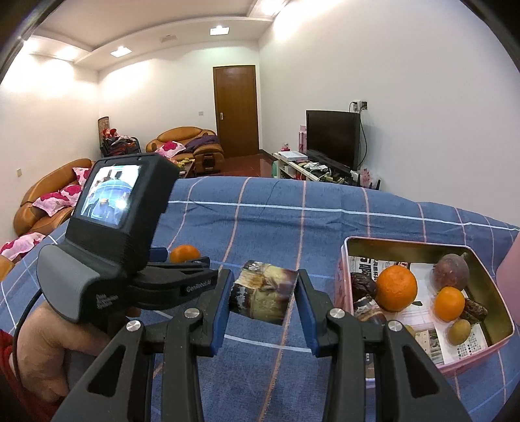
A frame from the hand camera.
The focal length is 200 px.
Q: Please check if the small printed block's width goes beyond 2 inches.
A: No.
